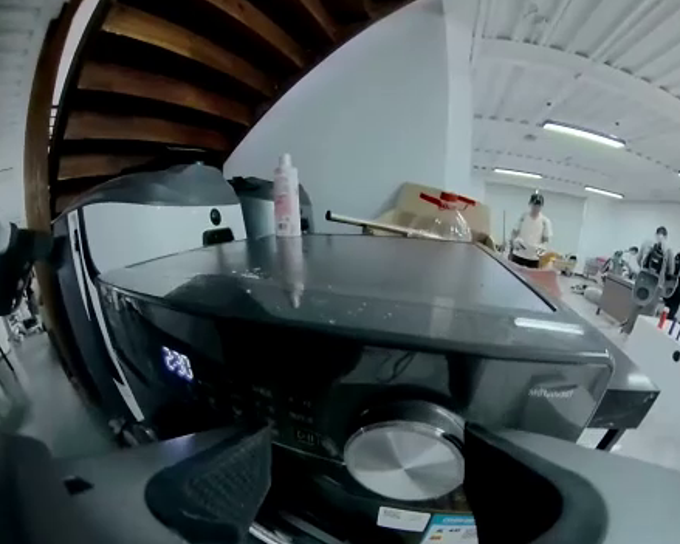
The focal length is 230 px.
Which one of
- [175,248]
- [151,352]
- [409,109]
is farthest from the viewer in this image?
[409,109]

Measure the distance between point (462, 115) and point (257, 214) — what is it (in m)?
1.645

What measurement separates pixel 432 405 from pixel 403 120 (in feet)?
5.436

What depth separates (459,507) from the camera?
0.100 metres

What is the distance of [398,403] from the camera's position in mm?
98

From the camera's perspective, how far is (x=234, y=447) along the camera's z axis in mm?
58

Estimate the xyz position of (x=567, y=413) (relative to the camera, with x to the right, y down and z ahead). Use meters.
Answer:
(0.115, 0.067, 0.073)

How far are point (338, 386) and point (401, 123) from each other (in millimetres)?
1642

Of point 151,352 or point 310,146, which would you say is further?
point 310,146

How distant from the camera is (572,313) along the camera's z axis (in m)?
0.100

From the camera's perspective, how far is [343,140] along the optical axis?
1.491 meters

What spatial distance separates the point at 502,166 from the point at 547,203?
1734 millimetres

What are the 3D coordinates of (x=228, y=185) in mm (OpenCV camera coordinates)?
(-398, -316, 803)

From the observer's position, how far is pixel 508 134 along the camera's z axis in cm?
315.5

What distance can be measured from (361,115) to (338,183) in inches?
18.50

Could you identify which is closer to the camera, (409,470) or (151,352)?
(409,470)

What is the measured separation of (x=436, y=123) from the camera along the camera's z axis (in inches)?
51.14

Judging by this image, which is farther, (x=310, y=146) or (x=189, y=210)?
(x=310, y=146)

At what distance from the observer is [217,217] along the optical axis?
0.718 meters

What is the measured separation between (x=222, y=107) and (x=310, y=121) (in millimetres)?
597

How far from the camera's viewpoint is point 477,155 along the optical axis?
446.3cm

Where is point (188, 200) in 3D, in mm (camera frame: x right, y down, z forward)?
(-429, -211, 613)

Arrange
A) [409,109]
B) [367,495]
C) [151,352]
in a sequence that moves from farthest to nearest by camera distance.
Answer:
[409,109] → [151,352] → [367,495]
